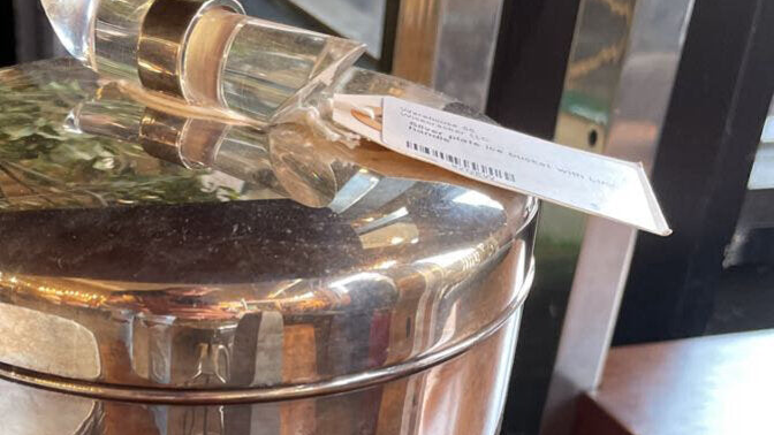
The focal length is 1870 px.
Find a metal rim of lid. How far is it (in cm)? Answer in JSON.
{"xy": [200, 392], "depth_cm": 41.1}
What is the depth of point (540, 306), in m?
0.715
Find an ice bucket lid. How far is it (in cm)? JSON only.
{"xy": [171, 243], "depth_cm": 41.5}
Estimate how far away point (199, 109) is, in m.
0.480
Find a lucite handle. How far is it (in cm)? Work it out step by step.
Pixel: (196, 47)
Edges: (45, 7), (338, 81)
Span in the image = √((338 − 45)² + (81 − 7)²) = 302 px
True span ≈ 7.7 cm
Distance = focal length × true span / span in the image = 1870 × 7.7 / 302 = 47.7 cm
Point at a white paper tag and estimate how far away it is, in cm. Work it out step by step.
Pixel: (507, 159)
Edges: (332, 101), (662, 211)
Span in the image = √((662 − 332)² + (211 − 101)²) = 348 px
True span ≈ 8.4 cm
Distance = focal length × true span / span in the image = 1870 × 8.4 / 348 = 45.1 cm
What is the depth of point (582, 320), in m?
0.698
